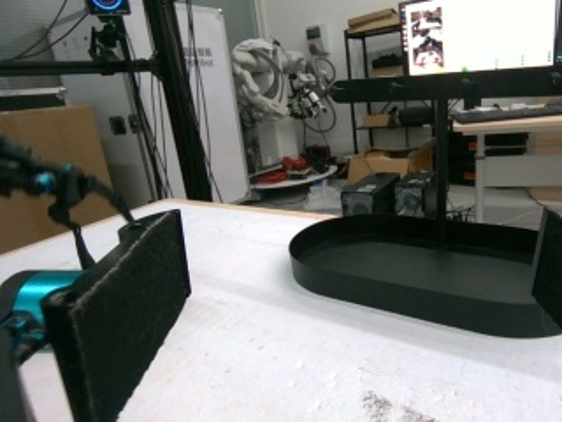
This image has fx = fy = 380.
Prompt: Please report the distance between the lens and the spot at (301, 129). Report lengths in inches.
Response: 142.9in.

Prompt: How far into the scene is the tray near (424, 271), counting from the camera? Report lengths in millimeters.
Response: 380mm.

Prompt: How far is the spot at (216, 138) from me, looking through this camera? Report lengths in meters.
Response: 2.549m.

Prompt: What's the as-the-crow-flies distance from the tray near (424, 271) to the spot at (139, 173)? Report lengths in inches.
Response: 85.5in.

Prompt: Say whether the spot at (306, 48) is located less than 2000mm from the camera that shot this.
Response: No.

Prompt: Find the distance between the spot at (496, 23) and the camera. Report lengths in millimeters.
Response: 1460mm.

